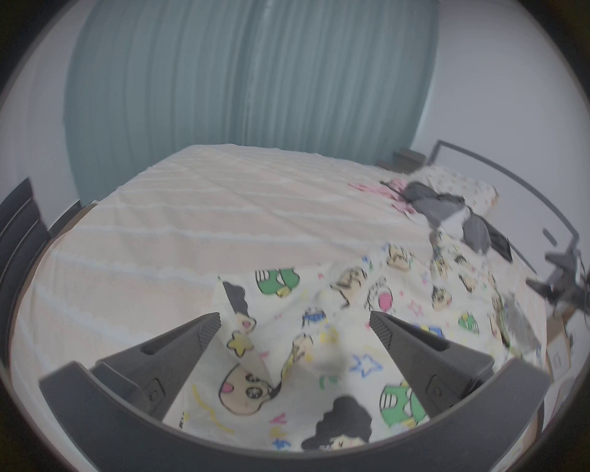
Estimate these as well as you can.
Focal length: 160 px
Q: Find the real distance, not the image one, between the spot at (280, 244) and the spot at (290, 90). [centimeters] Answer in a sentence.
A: The segment joining the spot at (280, 244) and the spot at (290, 90) has a length of 121.8 centimeters.
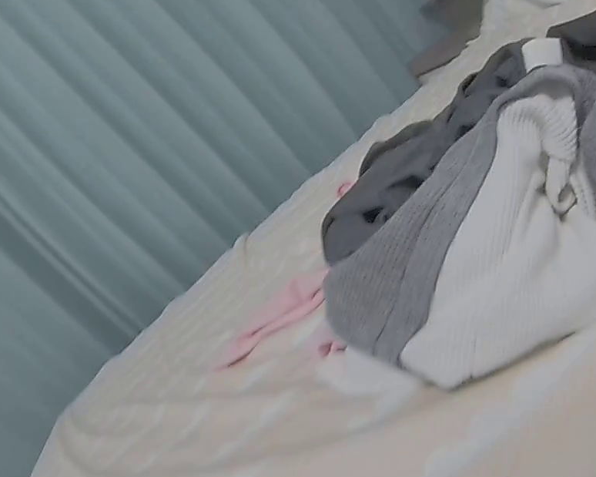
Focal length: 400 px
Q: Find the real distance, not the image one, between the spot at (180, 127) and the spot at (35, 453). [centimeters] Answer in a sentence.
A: The segment joining the spot at (180, 127) and the spot at (35, 453) has a length of 128.2 centimeters.
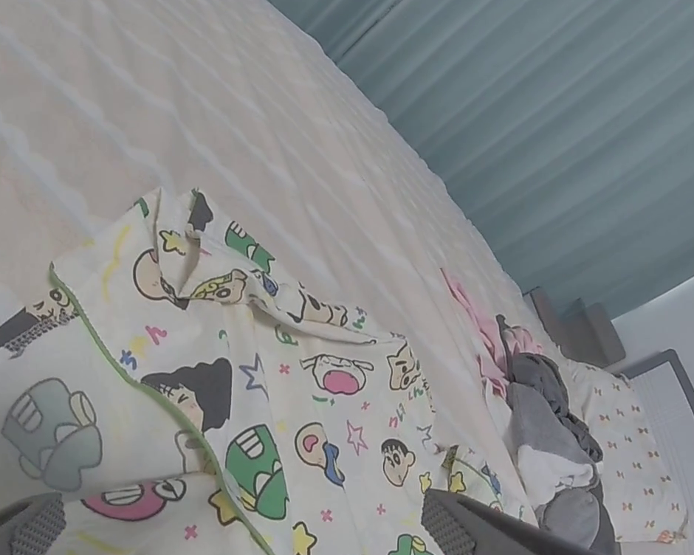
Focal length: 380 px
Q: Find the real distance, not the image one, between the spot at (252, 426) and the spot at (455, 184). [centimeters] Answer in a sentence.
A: The segment joining the spot at (252, 426) and the spot at (455, 184) has a length of 141.5 centimeters.
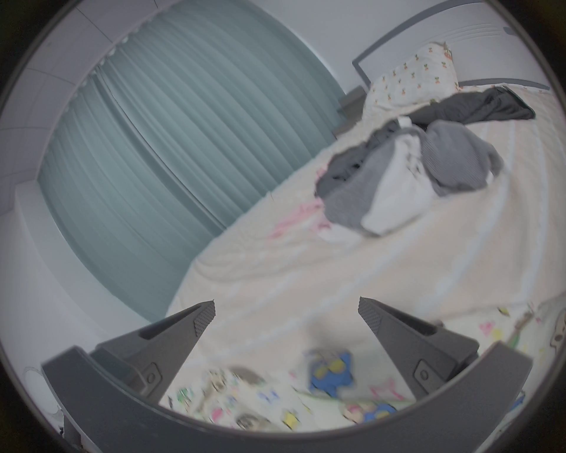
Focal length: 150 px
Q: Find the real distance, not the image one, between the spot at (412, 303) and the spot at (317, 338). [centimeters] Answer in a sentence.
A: The segment joining the spot at (412, 303) and the spot at (317, 338) has a length of 11.1 centimeters.
